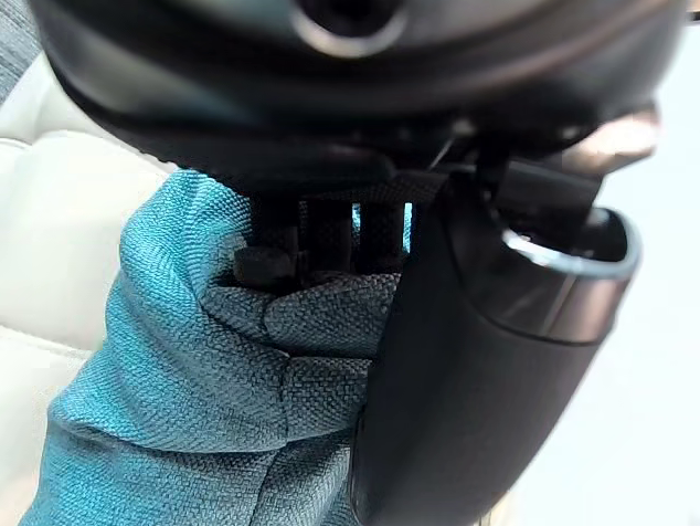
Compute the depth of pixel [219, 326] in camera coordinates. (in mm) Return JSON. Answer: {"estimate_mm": 76}
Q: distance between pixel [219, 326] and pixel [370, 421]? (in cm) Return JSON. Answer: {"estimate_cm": 4.0}
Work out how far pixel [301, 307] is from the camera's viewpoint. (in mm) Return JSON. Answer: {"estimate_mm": 71}
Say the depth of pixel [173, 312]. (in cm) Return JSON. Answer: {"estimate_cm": 7.7}
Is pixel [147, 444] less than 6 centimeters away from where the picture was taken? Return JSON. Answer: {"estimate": false}
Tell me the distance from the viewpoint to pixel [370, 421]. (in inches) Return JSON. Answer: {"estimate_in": 2.7}
